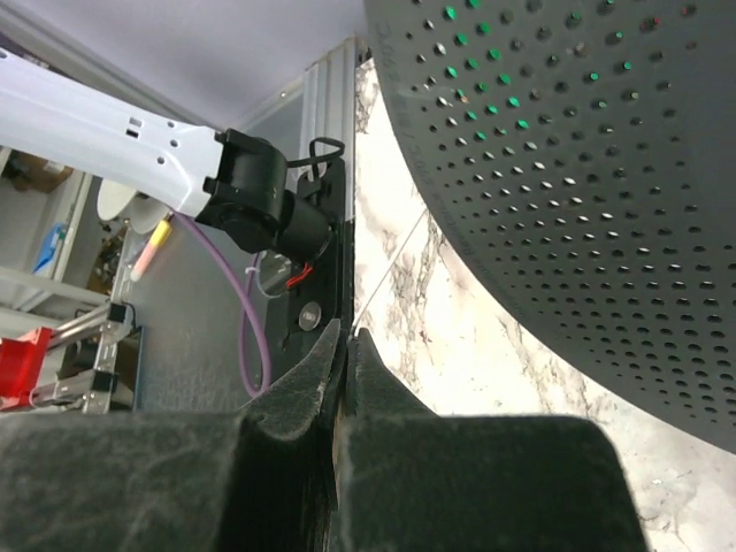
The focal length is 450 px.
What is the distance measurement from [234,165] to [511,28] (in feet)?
1.13

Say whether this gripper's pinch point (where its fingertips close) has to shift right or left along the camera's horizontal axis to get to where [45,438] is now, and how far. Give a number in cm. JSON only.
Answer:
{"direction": "left", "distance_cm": 1.8}

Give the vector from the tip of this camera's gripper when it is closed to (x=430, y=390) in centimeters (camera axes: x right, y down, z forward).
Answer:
(5.2, 6.8, 20.6)

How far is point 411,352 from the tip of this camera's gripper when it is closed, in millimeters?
236

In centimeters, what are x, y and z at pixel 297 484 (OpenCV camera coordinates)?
(-0.8, 2.3, 5.0)

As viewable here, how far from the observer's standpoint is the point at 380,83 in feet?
0.31

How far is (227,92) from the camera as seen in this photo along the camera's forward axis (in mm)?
682

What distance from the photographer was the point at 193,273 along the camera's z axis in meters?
0.66

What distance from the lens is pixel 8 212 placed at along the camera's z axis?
7.016 feet

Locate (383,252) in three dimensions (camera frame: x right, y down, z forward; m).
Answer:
(0.011, -0.026, 0.435)

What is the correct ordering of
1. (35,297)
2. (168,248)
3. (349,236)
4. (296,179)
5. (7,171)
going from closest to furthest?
1. (349,236)
2. (296,179)
3. (168,248)
4. (35,297)
5. (7,171)

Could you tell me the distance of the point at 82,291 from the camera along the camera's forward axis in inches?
74.80

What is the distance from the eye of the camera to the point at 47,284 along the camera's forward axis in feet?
5.92

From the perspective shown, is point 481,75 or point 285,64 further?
point 285,64

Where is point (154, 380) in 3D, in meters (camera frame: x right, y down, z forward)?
(-0.308, 0.143, 0.635)

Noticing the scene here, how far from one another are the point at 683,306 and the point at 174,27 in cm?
67.8

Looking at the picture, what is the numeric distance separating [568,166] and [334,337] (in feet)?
0.26

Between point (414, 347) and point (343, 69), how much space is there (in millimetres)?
398

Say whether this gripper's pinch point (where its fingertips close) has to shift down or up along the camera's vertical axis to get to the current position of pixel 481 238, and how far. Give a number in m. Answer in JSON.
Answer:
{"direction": "up", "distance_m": 0.029}

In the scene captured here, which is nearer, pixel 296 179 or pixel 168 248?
pixel 296 179

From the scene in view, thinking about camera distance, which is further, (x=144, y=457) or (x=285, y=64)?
(x=285, y=64)

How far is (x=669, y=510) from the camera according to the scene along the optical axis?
24.0 cm

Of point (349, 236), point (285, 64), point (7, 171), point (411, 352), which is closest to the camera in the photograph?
point (411, 352)

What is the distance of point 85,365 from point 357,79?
2.237 ft

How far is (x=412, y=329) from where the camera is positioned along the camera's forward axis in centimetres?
38.4

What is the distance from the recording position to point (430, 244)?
15.82 inches

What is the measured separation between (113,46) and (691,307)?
73.8cm
